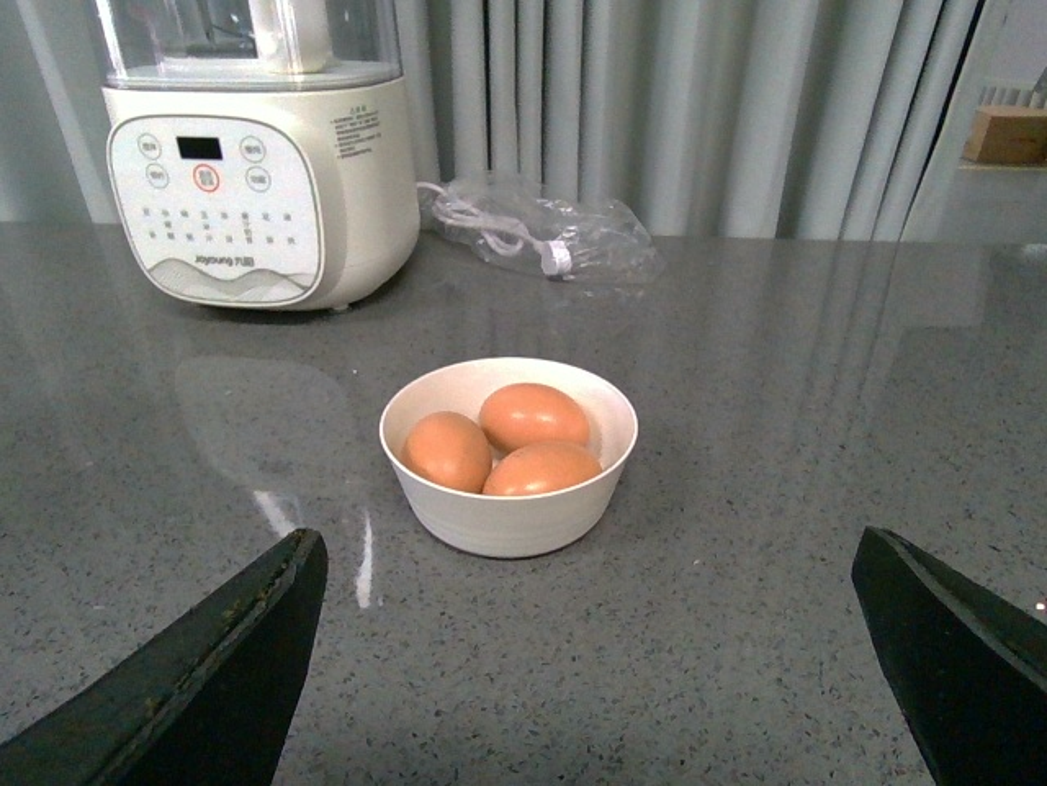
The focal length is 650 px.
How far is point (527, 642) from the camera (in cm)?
25.3
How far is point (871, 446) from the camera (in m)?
0.370
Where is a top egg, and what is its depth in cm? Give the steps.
Pixel: (525, 413)
Endpoints: (479, 421), (582, 412)
Apparent span = √((582 - 479)² + (421 - 412)²) = 103 px
Real span ≈ 5.3 cm
Depth = focal length · real span / apparent span = 650 · 5.3 / 103 = 33.4 cm
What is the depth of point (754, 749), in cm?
21.7
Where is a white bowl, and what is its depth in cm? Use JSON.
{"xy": [481, 524], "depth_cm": 26.9}
